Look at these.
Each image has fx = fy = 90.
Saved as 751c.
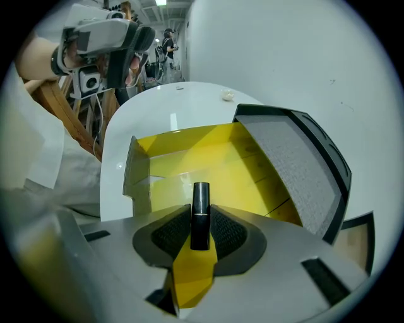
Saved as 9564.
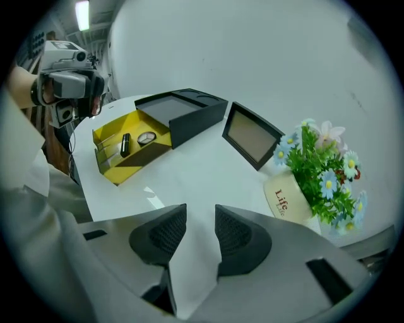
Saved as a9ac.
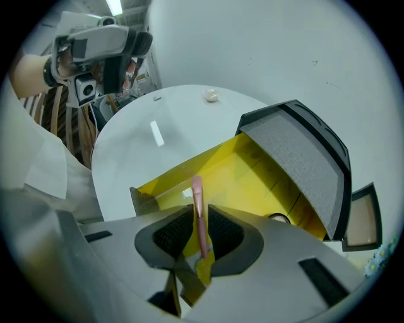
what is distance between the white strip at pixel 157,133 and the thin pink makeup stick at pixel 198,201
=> About 17.9cm
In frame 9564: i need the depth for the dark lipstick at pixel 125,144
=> About 19.2cm
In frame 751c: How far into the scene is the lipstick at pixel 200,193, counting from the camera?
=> About 11.3cm
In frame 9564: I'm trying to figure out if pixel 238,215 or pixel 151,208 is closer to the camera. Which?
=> Pixel 238,215
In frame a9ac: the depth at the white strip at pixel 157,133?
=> About 21.0cm
